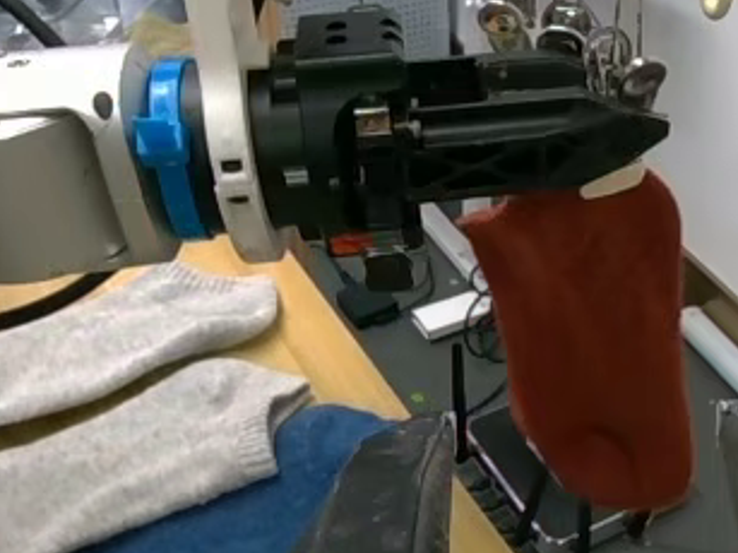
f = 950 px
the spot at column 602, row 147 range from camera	270 mm
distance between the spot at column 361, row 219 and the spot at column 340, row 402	214 mm
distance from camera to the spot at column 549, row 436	393 mm
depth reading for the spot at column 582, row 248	311 mm
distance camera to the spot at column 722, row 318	1346 mm
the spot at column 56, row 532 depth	411 mm
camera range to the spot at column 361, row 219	282 mm
